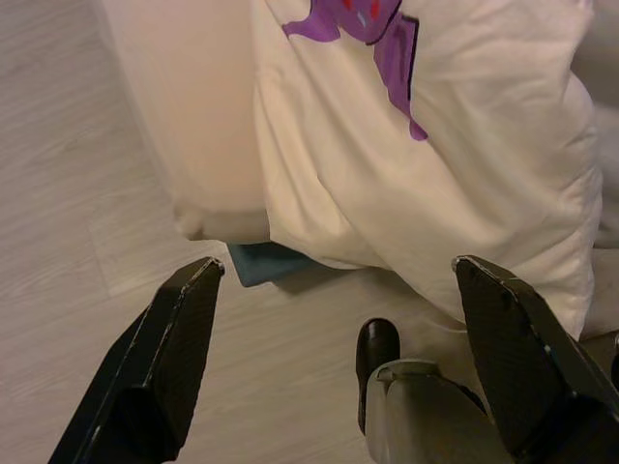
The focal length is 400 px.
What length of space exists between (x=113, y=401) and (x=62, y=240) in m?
0.858

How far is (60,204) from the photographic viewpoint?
80.2cm

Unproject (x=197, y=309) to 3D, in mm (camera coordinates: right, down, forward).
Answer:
(-26, 17, 91)

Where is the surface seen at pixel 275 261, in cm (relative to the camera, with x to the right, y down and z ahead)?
(-4.9, 3.7, 52.9)

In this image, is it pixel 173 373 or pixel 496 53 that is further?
pixel 496 53

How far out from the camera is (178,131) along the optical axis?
346 mm

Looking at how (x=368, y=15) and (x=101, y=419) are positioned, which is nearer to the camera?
(x=101, y=419)

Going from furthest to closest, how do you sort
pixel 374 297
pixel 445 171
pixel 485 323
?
1. pixel 374 297
2. pixel 445 171
3. pixel 485 323

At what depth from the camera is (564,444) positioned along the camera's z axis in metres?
0.071

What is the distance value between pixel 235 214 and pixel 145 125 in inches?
4.43

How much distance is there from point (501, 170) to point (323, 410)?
67.4cm

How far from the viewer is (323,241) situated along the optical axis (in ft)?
0.859

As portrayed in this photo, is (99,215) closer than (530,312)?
No

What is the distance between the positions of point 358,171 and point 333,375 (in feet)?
1.944

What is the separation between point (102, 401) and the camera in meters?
0.065

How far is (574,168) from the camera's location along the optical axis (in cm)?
15.3

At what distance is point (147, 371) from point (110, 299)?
78.1 centimetres

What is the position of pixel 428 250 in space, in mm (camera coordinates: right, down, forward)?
(59, 9, 201)

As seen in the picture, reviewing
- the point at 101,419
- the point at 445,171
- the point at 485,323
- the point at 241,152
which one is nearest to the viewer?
the point at 101,419

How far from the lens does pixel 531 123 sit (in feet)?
0.450

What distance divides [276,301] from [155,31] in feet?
1.699

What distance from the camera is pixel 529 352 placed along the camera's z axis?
0.253 feet

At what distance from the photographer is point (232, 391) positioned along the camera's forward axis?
2.435 ft
